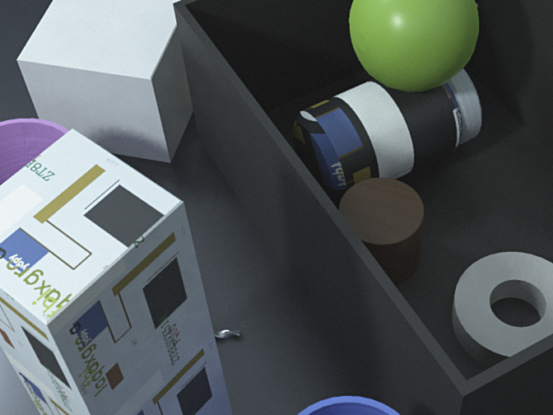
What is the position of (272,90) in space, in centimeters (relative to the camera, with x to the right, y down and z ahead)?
(-0.3, -8.1, 66.6)

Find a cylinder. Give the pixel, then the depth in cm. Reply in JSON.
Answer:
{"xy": [387, 223], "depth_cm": 55.5}

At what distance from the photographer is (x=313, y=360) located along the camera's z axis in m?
0.558

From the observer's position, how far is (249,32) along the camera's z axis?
24.29 inches

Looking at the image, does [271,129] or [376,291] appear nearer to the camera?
[376,291]

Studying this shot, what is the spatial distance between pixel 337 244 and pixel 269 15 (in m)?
0.200

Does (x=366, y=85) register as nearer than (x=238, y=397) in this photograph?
No

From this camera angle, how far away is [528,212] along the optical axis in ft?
1.998

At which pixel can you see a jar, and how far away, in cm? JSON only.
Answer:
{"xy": [383, 131], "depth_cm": 58.4}

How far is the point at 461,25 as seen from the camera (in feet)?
1.776

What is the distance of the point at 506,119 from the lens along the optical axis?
0.659 meters

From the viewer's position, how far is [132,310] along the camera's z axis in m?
0.386

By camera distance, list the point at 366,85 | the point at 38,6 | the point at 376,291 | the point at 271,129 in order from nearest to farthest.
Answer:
1. the point at 376,291
2. the point at 271,129
3. the point at 366,85
4. the point at 38,6

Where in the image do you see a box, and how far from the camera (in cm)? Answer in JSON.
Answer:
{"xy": [111, 74], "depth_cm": 60.2}

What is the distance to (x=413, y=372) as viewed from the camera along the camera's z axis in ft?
1.491

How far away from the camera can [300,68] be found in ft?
2.180

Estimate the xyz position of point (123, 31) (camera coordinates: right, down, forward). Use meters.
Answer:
(-0.099, -0.114, 0.624)

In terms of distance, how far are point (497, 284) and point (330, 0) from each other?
0.712ft

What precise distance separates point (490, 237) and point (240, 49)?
0.200m

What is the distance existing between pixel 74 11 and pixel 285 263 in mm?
220
